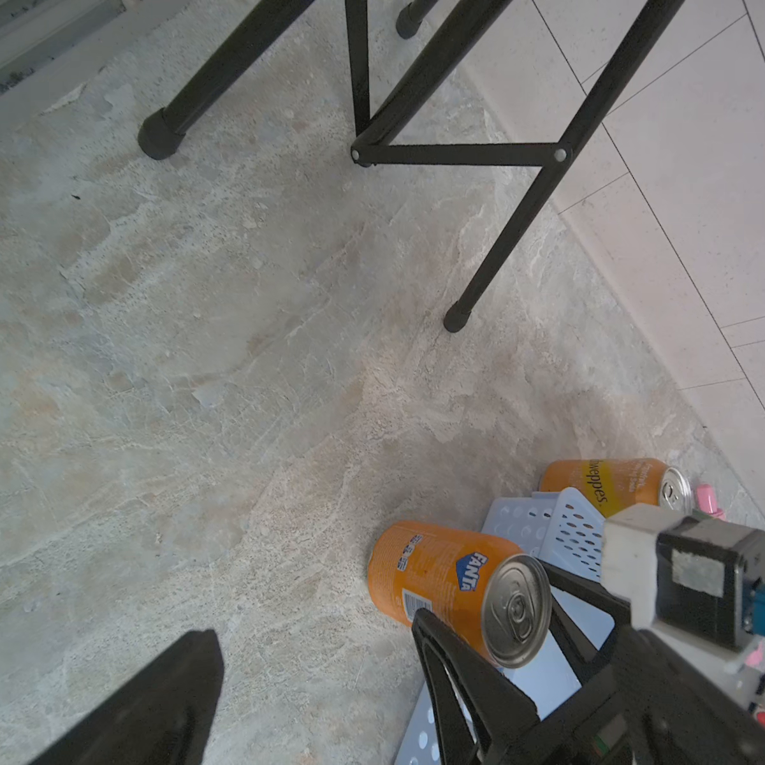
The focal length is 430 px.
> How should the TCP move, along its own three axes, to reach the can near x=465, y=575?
right: 2 cm, down: 9 cm, forward: 10 cm
